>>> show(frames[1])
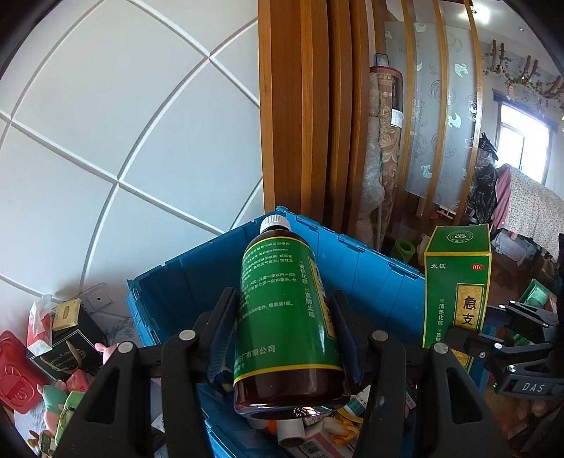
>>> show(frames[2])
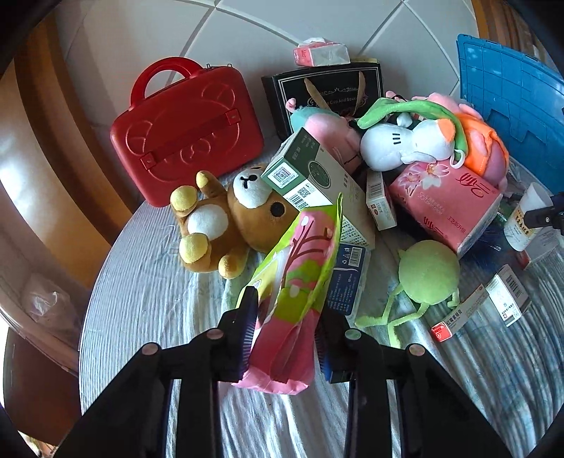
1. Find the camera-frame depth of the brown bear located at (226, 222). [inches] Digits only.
9.1
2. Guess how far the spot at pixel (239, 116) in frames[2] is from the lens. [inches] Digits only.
14.6
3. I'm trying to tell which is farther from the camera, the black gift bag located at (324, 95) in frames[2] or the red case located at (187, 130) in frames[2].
black gift bag
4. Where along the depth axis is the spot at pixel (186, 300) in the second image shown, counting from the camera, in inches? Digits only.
10.1
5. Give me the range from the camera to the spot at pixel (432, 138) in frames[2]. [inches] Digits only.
6.5
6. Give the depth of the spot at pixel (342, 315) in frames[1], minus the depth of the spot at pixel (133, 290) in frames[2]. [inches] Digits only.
-7.9
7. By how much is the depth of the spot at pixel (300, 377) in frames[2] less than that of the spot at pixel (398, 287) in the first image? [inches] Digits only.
11.1
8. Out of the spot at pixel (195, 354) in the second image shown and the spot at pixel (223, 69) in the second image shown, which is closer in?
spot at pixel (195, 354) in the second image shown
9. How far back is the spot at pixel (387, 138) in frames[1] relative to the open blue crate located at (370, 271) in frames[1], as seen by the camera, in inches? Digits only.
20.7
